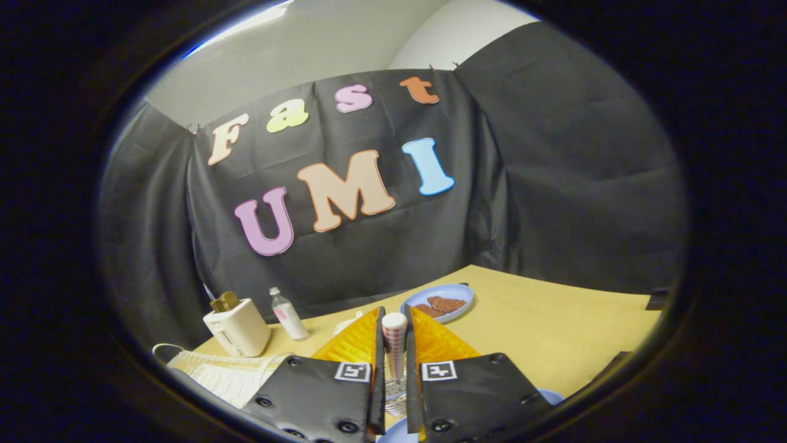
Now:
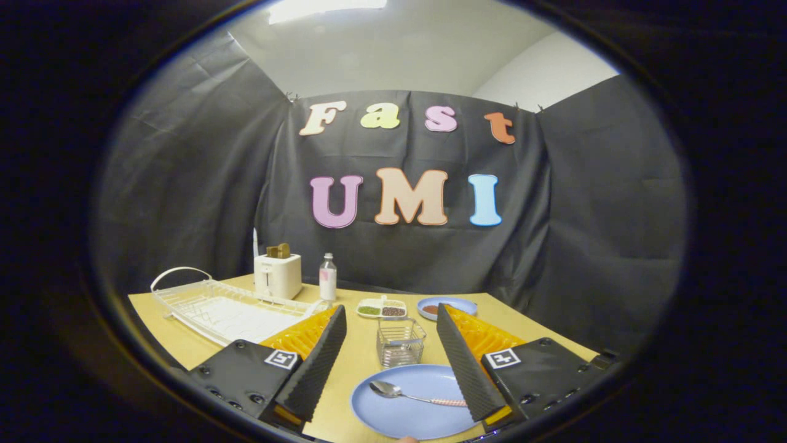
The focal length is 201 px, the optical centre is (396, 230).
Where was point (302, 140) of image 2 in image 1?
[213, 170]
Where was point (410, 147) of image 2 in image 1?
[327, 136]
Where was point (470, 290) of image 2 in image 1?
[451, 269]
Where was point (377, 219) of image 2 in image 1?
[317, 227]
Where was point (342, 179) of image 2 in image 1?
[264, 198]
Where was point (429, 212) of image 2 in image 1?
[372, 199]
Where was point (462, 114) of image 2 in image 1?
[374, 88]
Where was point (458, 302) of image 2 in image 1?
[445, 289]
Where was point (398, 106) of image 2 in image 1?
[303, 99]
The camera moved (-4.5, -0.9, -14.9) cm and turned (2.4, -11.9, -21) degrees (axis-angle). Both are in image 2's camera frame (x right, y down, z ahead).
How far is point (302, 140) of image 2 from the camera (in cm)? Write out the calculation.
Match in image 1: (213, 170)
Lens distortion: too large to triangulate
Depth: about 104.3 cm
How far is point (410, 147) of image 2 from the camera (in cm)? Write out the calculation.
Match in image 1: (327, 136)
Lens distortion: too large to triangulate
Depth: about 105.2 cm
